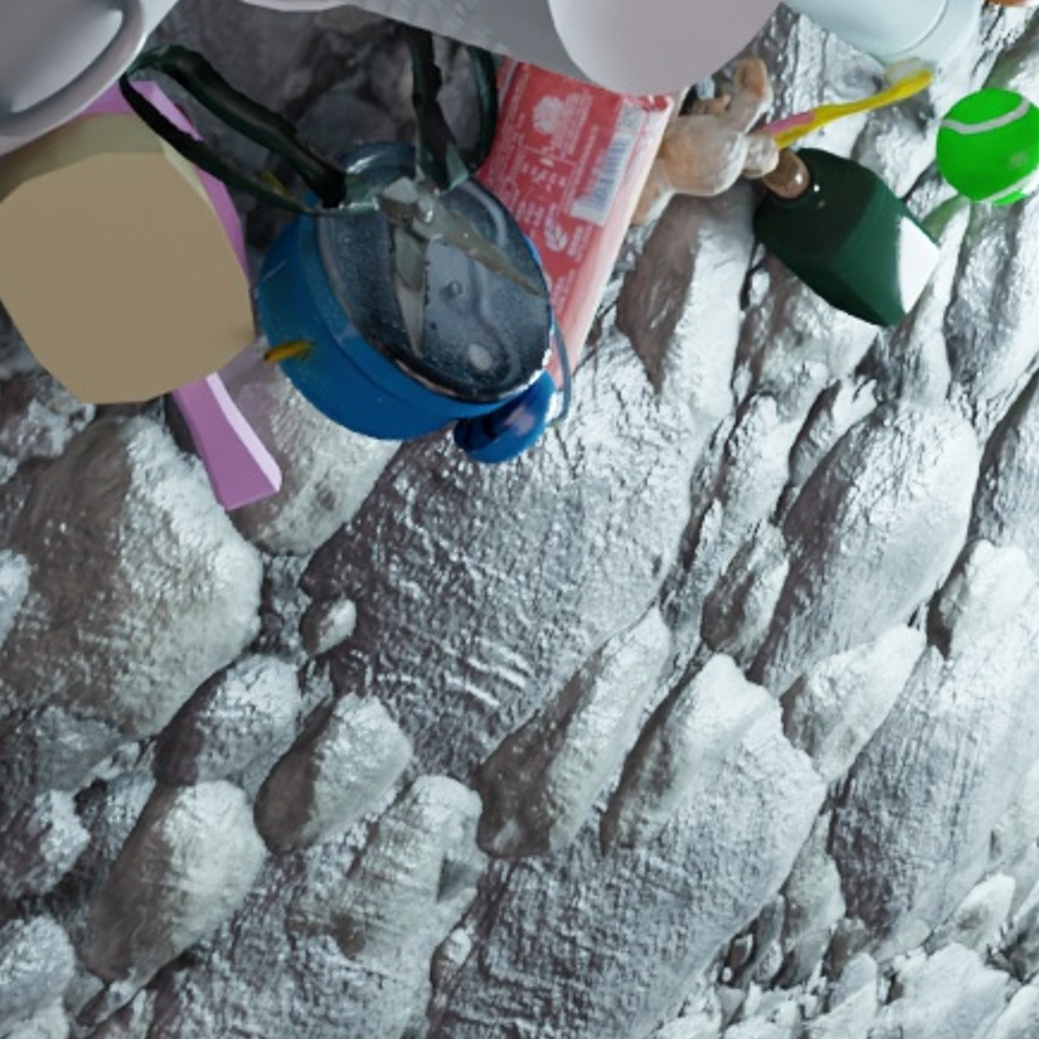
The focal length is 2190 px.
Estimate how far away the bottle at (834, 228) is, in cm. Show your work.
Edge pixels: (762, 192), (905, 318)
Actual span ≈ 10.0 cm
Span in the image = √((905 − 762)² + (318 − 192)²) = 191 px
Depth = focal length × actual span / span in the image = 2190 × 10.0 / 191 = 114.7 cm
